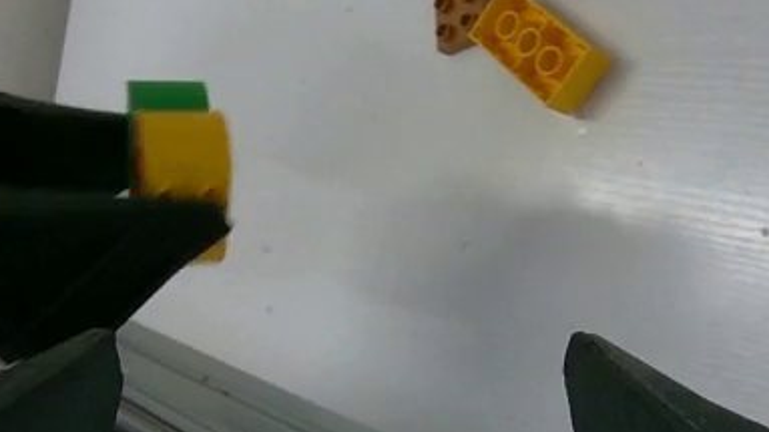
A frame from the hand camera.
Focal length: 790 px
What's the minimum gripper opening that fits around the yellow lego at 547,57?
=> 3.1 centimetres
What depth does the camera see the yellow lego at 547,57 at?
=> 35.5 centimetres
How wide must the gripper open to fit around the yellow-orange lego at 185,161?
=> 3.2 centimetres
For the log: distance between the green brick at 163,97 and the yellow lego at 547,57?
=> 17.0 centimetres
